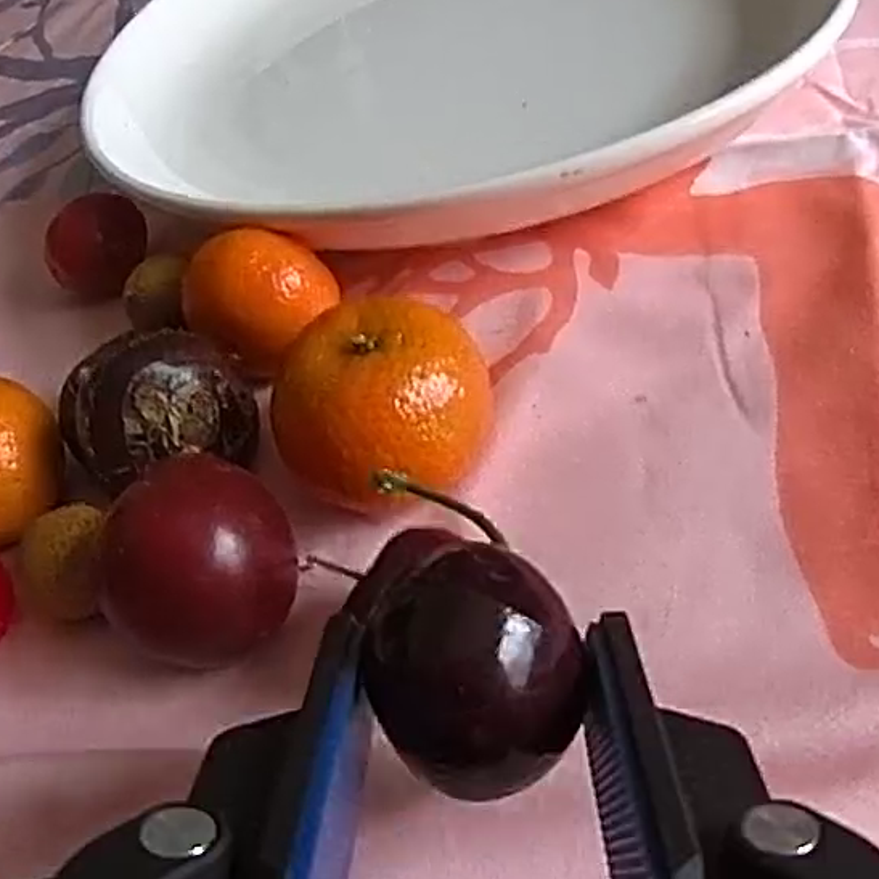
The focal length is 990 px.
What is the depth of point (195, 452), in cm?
20.0
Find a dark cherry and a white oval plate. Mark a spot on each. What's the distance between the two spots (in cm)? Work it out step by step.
Dark cherry: at (474, 654), depth ≈ 10.4 cm
White oval plate: at (482, 45), depth ≈ 31.5 cm
Gap in the image plane ≈ 14.4 cm
Depth gap = 31.5 - 10.4 = 21.1 cm
Total distance = √(gap in the image plane² + depth gap²) = √(14.4² + 21.1²) = 25.5 cm
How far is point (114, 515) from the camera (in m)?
0.18
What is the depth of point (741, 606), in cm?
17.1
